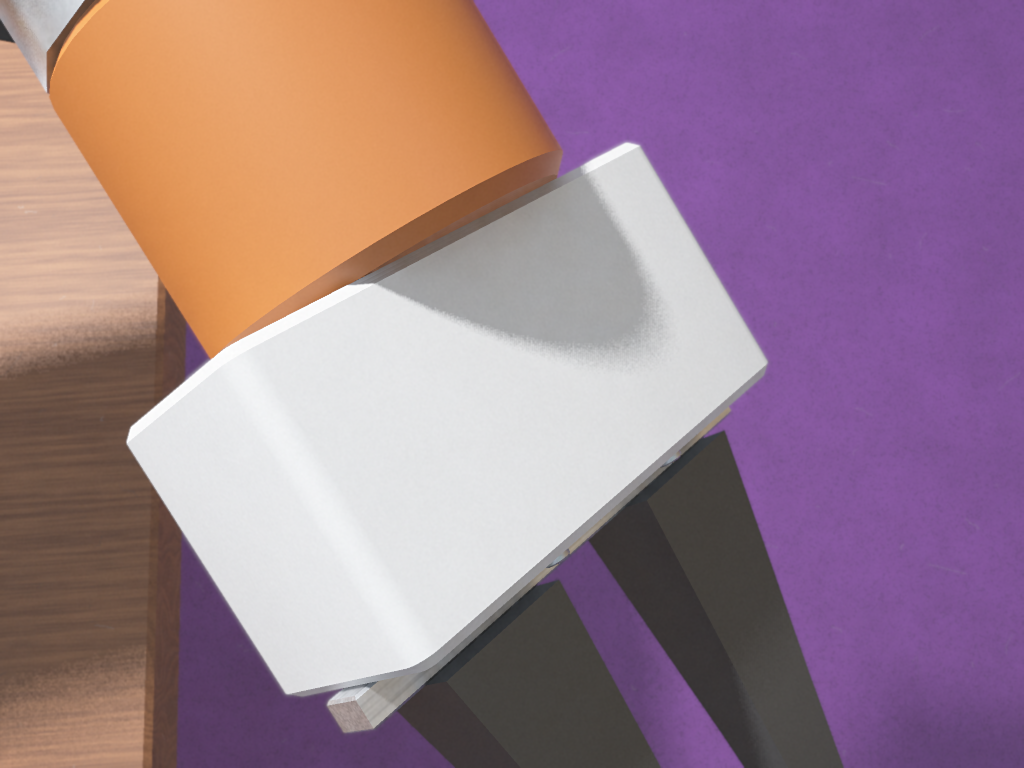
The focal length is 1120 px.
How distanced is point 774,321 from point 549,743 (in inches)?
35.69

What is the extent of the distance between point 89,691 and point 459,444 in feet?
0.671

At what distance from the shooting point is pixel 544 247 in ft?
0.630

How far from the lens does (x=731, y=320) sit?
216 millimetres

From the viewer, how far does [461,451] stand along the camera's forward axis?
0.552 ft

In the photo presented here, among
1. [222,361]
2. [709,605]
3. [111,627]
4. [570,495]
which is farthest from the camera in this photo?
[111,627]

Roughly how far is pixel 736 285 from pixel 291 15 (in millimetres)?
927

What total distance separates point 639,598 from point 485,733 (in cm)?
5.5

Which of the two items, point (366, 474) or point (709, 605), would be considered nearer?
point (366, 474)

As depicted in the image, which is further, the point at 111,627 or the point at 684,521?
the point at 111,627

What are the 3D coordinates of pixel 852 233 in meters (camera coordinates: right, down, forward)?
(0.328, -0.145, 1.076)

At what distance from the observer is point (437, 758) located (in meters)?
0.916

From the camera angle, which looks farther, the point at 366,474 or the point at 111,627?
the point at 111,627

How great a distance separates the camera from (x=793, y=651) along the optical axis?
222 millimetres

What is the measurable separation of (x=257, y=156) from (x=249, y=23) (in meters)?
0.019

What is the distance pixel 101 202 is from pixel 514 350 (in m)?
0.240

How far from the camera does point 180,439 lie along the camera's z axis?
0.556 feet

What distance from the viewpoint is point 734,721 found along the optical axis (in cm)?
21.7

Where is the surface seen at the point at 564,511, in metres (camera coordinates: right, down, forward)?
(0.008, 0.020, 0.177)

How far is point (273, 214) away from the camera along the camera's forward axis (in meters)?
0.166

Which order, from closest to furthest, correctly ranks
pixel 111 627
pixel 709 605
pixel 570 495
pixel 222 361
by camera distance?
pixel 222 361, pixel 570 495, pixel 709 605, pixel 111 627

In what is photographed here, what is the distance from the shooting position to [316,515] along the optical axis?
0.154 meters

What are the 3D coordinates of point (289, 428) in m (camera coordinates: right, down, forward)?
(-0.030, 0.006, 0.153)
